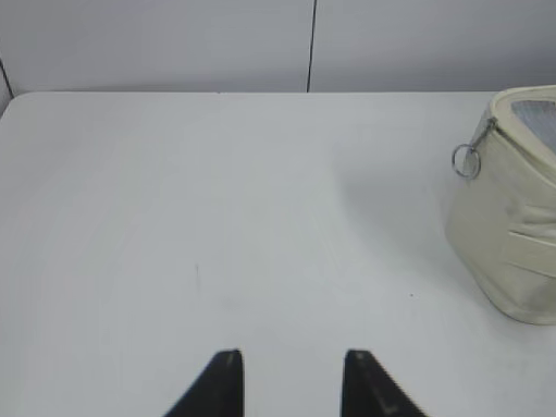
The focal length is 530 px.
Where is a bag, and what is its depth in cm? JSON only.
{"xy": [543, 215], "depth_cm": 38.0}
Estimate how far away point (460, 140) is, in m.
0.642
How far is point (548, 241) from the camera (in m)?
0.395
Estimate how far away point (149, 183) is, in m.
0.560
